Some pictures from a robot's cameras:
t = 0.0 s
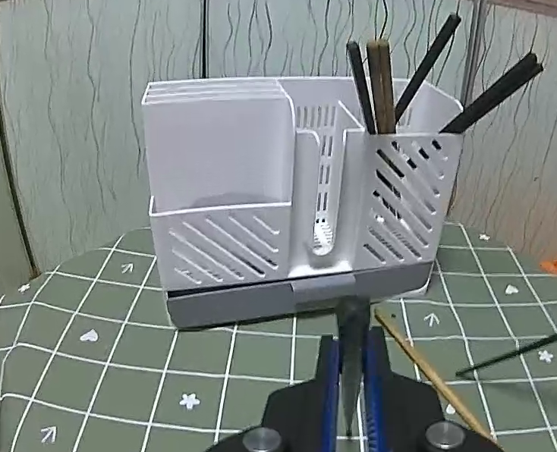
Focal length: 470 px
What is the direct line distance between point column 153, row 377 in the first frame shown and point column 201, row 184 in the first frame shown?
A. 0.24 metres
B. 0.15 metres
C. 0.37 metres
B. 0.15 metres
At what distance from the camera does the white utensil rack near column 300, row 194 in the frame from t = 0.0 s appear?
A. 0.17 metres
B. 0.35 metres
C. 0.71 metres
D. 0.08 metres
B. 0.35 metres
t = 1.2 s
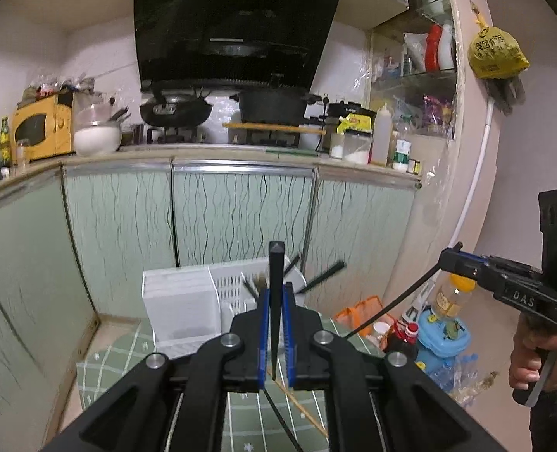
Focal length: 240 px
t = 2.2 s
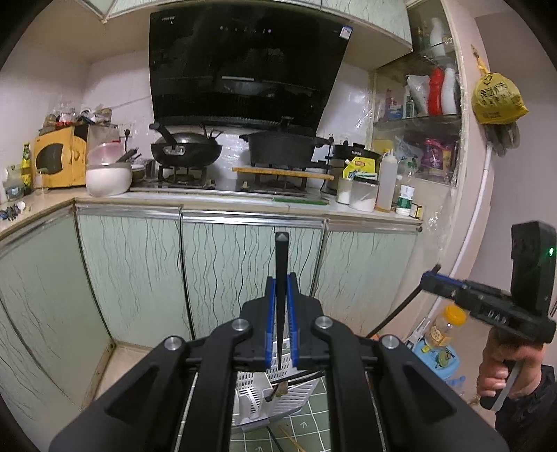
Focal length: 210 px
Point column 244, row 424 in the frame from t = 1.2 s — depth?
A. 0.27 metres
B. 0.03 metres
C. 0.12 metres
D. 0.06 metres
A. 0.27 metres
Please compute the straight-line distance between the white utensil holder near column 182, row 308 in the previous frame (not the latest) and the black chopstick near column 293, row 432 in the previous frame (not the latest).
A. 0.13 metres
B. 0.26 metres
B. 0.26 metres
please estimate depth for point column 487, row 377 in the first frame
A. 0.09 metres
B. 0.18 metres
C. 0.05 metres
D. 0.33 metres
D. 0.33 metres
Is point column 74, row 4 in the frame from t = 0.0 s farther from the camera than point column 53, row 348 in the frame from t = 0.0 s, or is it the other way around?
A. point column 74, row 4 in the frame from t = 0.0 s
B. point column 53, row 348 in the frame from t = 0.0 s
A. point column 74, row 4 in the frame from t = 0.0 s
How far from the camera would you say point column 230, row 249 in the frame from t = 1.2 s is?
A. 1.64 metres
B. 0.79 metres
B. 0.79 metres
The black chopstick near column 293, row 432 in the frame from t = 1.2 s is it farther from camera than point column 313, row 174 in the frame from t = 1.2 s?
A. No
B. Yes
A. No
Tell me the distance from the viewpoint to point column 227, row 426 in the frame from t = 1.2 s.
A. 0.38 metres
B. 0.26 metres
B. 0.26 metres
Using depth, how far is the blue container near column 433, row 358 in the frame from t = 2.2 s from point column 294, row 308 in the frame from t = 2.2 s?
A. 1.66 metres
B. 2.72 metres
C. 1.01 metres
C. 1.01 metres
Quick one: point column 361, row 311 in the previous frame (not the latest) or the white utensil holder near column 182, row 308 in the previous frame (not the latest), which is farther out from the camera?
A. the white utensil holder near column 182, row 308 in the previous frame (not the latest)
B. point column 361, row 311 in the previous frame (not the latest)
B. point column 361, row 311 in the previous frame (not the latest)
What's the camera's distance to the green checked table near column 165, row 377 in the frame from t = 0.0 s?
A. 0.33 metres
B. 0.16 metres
A. 0.33 metres
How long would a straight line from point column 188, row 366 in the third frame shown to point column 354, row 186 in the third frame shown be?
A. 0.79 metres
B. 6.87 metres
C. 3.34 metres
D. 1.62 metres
A. 0.79 metres
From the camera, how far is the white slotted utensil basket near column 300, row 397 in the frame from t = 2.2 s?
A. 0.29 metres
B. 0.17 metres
A. 0.29 metres
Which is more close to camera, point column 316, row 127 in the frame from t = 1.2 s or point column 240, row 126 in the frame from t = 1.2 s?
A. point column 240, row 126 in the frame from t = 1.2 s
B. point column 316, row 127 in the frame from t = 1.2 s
A. point column 240, row 126 in the frame from t = 1.2 s
